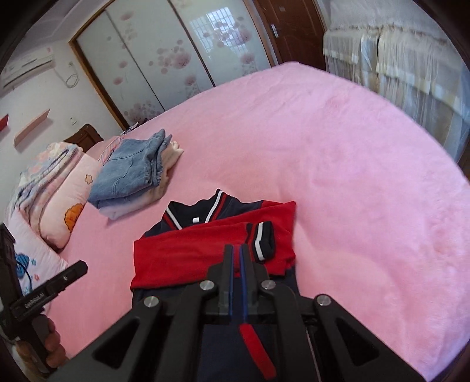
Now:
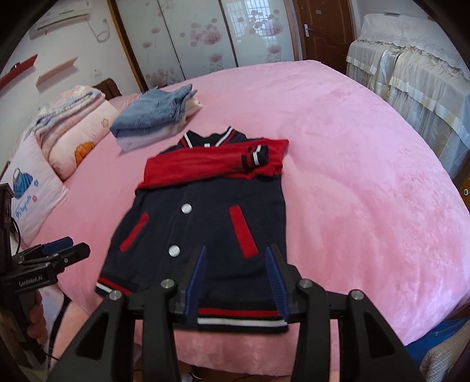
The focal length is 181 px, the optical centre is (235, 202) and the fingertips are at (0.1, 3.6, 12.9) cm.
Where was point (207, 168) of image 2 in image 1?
[201, 265]
